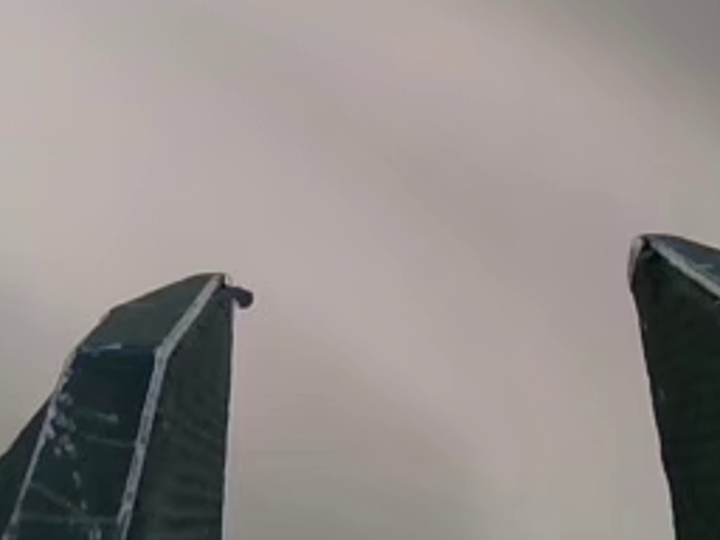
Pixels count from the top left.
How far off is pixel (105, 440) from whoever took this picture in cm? Its depth is about 7.0 centimetres.
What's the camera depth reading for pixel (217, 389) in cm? Maybe 9.1 centimetres.
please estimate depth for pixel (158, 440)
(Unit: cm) About 7.2 centimetres.
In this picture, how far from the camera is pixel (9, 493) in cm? Pixel (9, 493) sits about 6.7 centimetres away.
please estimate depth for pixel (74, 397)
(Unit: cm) 7.3 centimetres from the camera.
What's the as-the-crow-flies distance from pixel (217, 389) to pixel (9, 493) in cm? Approximately 2.6 centimetres.
